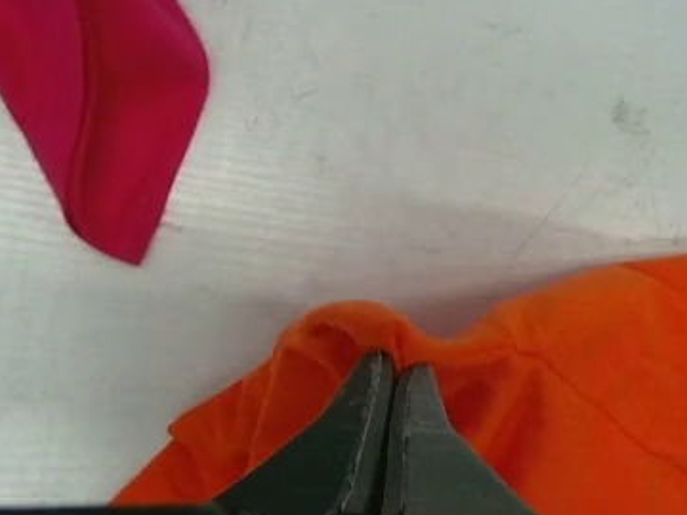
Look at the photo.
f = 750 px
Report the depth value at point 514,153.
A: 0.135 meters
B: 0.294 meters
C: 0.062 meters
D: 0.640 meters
B

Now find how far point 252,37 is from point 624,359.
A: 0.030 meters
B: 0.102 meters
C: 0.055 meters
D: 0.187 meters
D

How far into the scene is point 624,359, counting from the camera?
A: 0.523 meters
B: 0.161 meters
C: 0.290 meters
C

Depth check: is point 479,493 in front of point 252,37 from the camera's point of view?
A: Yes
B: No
A

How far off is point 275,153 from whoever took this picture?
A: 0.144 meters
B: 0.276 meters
B

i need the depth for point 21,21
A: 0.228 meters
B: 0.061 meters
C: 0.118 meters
A

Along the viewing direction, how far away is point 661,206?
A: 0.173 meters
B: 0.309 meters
B

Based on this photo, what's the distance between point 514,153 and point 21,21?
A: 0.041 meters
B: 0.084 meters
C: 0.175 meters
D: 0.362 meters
C

